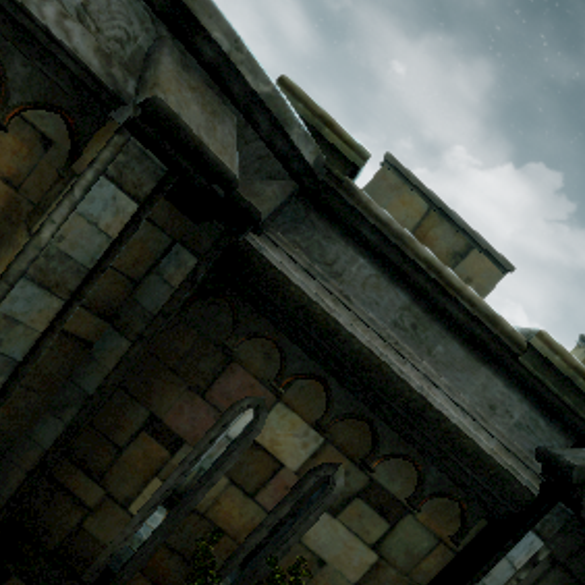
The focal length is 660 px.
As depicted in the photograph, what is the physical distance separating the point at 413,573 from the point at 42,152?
487cm

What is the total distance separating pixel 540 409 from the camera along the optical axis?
6069 mm

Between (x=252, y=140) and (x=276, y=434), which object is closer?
(x=252, y=140)

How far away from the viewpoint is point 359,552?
6.12m

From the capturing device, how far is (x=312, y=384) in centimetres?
615

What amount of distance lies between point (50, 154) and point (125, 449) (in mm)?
2795

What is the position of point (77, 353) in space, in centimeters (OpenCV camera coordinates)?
(-186, 55, 561)

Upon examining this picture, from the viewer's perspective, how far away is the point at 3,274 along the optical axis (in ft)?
14.9

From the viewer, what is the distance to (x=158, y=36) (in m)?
4.57

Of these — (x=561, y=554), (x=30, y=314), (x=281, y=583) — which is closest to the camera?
(x=30, y=314)

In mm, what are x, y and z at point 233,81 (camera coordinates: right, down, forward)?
(-428, -1390, 4900)

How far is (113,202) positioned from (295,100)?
1828mm

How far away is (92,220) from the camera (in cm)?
475

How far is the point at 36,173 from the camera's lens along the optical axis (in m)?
4.72

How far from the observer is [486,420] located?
6029 millimetres

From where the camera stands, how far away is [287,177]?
19.1 ft

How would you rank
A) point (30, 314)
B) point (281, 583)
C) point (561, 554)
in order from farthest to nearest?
1. point (281, 583)
2. point (561, 554)
3. point (30, 314)

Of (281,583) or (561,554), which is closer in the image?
(561,554)

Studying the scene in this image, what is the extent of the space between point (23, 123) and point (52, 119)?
0.19 m

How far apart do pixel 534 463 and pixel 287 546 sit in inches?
94.7

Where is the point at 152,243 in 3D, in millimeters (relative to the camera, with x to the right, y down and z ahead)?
(-1163, -360, 5540)

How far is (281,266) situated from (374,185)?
4.23m

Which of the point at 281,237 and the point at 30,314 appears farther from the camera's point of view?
the point at 281,237
